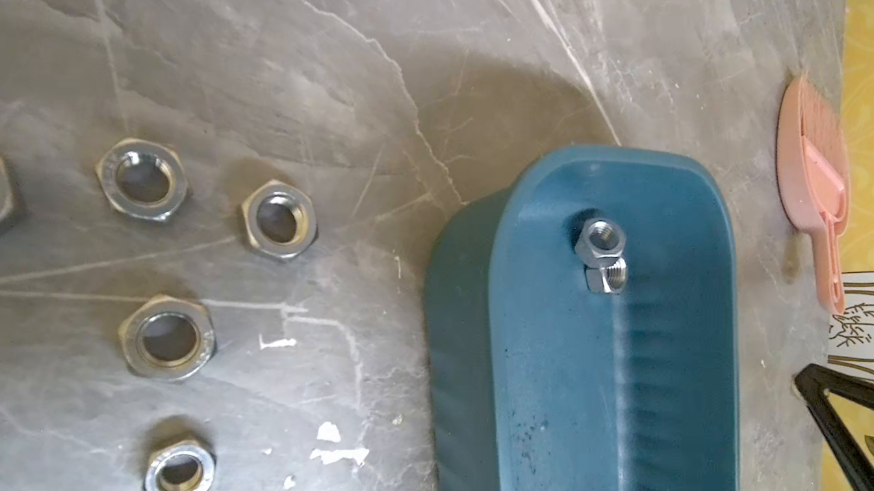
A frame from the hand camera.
Which is closer to the camera if you compare the small nut at (277, 210) and the hex nut at (134, 158)?
The hex nut.
Tell me if the small nut at (277, 210) would slide into a 2 in opening without touching the sides. (yes/no)
Yes.
